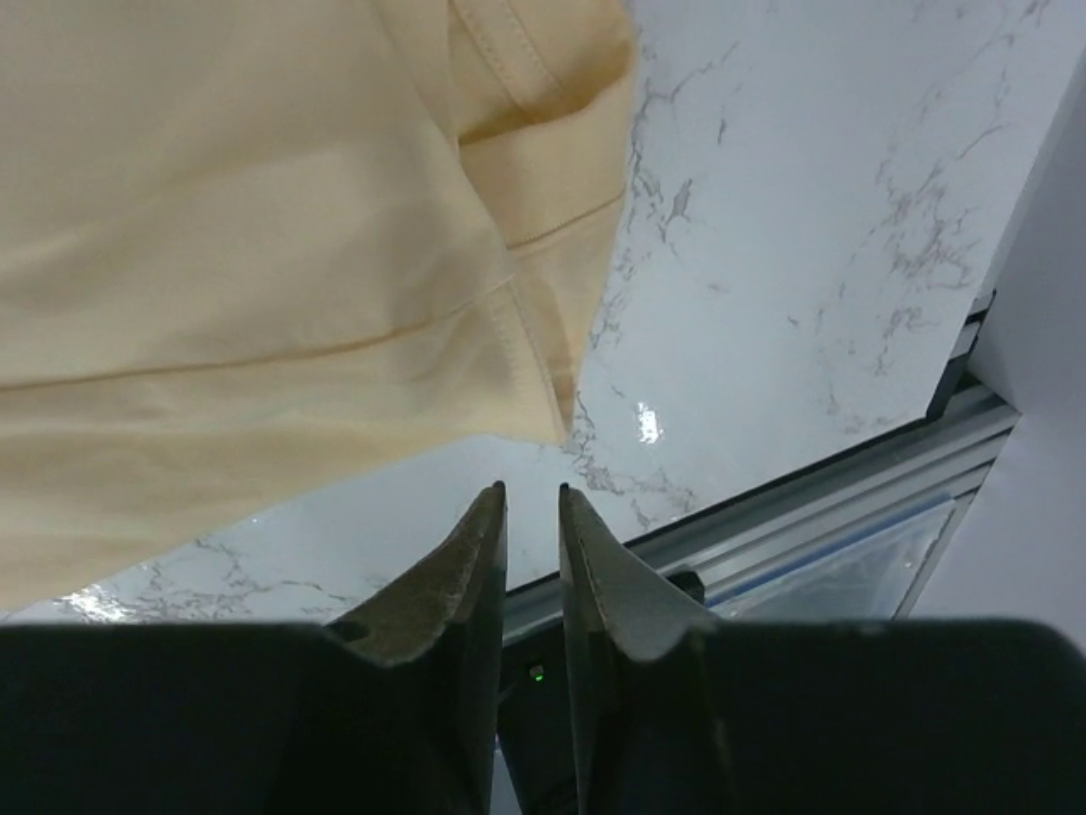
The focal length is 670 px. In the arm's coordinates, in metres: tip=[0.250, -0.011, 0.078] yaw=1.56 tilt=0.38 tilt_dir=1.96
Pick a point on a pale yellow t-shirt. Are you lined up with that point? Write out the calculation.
Pale yellow t-shirt: pixel (231, 304)
Spot straight below the gripper: (488, 411)
Gap right in the image ≈ -0.052 m
Gap up in the image ≈ 0.036 m
Image right, in the arm's axes = (cos(yaw), sin(yaw)) = (cos(1.56), sin(1.56)) = (0.011, 1.000)
Image up, in the arm's axes = (-sin(yaw), cos(yaw)) = (-1.000, 0.011)
Move = gap right * image right + gap up * image up = -0.052 * (0.011, 1.000) + 0.036 * (-1.000, 0.011) = (-0.037, -0.052) m
Goal = tip + move = (0.250, -0.011) + (-0.037, -0.052) = (0.213, -0.063) m
Length of the move = sqrt((-0.037)^2 + (-0.052)^2) = 0.064 m
Lined up (within 0.02 m)? 0.064 >= 0.02, so no
